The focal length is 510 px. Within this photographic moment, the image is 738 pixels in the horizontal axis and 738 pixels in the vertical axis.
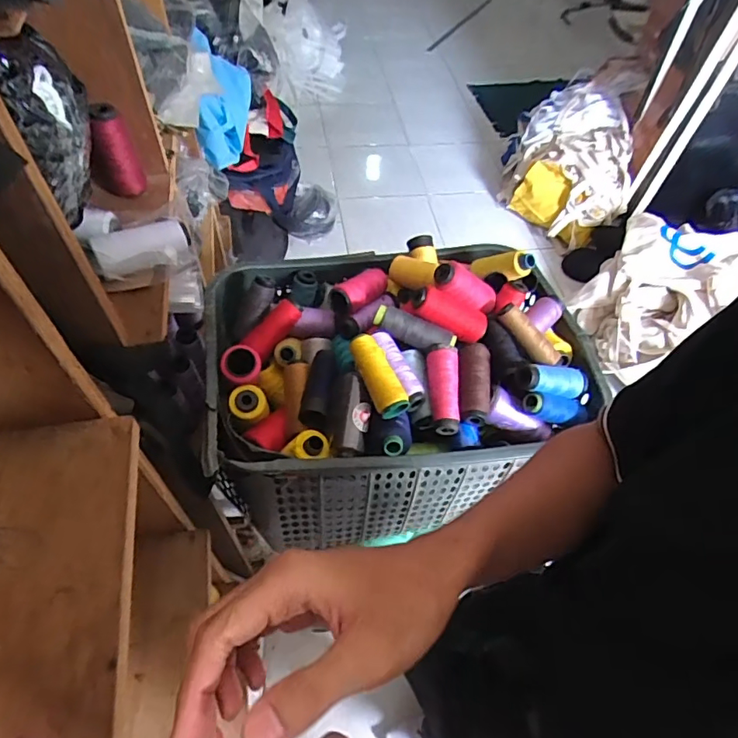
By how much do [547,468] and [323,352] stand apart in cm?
41.3

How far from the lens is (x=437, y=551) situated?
26.1 centimetres

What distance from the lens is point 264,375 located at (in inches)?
31.13

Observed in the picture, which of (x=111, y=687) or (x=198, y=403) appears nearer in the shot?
(x=111, y=687)

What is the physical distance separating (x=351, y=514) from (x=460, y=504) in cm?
17.1

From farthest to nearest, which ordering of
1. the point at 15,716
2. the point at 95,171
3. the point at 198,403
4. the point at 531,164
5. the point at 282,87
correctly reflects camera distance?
1. the point at 282,87
2. the point at 531,164
3. the point at 198,403
4. the point at 95,171
5. the point at 15,716

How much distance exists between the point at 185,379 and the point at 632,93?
2.05 meters

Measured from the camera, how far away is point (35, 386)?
41.9cm

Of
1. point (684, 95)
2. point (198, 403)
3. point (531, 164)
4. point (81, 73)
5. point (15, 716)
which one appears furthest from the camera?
point (531, 164)

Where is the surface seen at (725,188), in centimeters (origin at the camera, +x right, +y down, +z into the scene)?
(129.0, -65.2, 184.3)

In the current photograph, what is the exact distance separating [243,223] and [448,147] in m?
1.21

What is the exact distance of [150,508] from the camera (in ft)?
2.29

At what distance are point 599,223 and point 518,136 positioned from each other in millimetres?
545

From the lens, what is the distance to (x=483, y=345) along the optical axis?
695mm

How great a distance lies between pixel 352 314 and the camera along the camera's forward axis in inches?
30.21

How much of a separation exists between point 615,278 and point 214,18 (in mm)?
1371

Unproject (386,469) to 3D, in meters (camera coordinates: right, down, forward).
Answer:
(0.022, 0.131, 0.660)

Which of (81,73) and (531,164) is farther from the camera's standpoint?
(531,164)

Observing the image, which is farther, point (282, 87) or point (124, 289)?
point (282, 87)

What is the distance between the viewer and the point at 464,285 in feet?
2.35

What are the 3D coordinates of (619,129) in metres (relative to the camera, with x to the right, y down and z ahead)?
(0.944, -0.901, 1.931)

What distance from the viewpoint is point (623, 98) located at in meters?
1.97

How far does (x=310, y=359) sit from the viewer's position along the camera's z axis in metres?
0.76
